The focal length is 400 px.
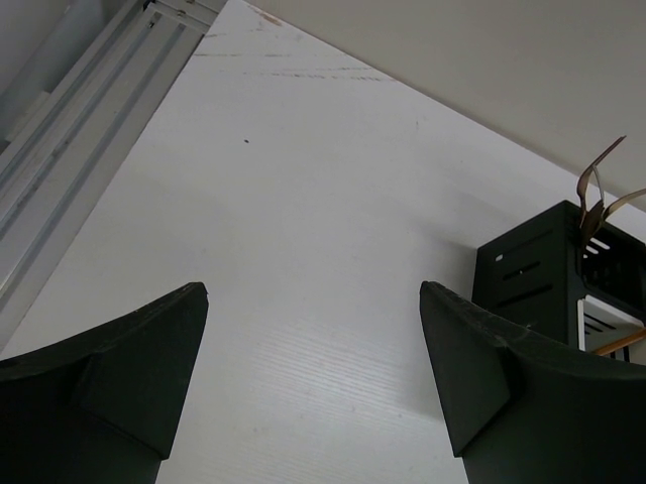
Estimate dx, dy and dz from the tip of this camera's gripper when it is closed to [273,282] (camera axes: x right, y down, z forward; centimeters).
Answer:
(-4.5, 1.8, 23.1)

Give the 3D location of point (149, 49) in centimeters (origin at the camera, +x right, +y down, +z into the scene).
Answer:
(-20.4, -22.9, 45.3)

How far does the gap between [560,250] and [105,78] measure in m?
0.491

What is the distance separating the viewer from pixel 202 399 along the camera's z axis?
1.050ft

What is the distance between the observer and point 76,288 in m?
0.318

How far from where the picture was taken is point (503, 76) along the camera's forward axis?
0.523 m

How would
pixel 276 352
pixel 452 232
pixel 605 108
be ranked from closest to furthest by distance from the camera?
1. pixel 276 352
2. pixel 452 232
3. pixel 605 108

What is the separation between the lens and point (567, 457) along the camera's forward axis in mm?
62

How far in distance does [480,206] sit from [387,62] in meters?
0.237

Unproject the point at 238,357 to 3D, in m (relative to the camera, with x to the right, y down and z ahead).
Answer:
(-0.076, 0.096, 0.343)

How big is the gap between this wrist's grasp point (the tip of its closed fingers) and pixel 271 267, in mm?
241

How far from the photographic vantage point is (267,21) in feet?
1.690

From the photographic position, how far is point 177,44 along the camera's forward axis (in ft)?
1.529

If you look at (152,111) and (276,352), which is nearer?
(276,352)

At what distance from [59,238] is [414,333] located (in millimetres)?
346

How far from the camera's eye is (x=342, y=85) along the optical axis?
1.701 feet

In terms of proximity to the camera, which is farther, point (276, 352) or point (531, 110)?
point (531, 110)

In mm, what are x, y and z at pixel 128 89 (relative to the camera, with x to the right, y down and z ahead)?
(-213, -171, 421)

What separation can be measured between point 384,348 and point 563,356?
329mm

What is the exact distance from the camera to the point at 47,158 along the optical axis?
0.365 metres

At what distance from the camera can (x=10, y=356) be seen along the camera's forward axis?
0.286 m

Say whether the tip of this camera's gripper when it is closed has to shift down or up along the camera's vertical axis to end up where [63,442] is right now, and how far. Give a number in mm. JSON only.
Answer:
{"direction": "down", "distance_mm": 18}

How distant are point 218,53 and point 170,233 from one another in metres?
0.240

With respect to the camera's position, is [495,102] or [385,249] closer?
[385,249]

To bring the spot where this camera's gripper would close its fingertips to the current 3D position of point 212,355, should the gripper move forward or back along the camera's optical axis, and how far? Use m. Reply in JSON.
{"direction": "forward", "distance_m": 0.186}

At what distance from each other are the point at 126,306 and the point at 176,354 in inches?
9.45

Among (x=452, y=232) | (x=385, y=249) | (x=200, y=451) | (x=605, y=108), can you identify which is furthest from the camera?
(x=605, y=108)
